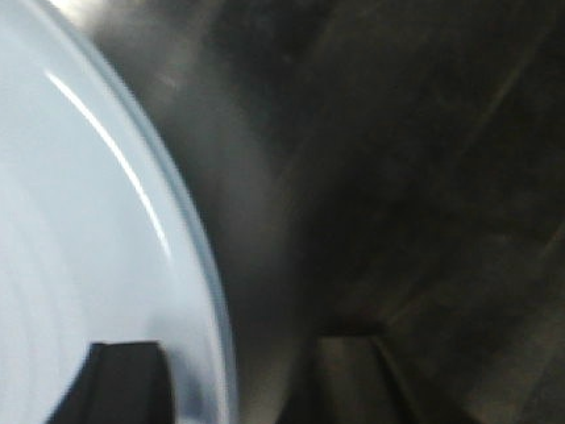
Measured from the camera, the spot at pixel 485,16 is 0.110 m away.
The direct distance between the spot at pixel 485,16 and the spot at pixel 153,349 works out to 0.077 m.
The estimated depth of the spot at pixel 387,307 from the camera is 0.121 m.
The spot at pixel 329,364 lies at roughly 0.103 m from the camera.
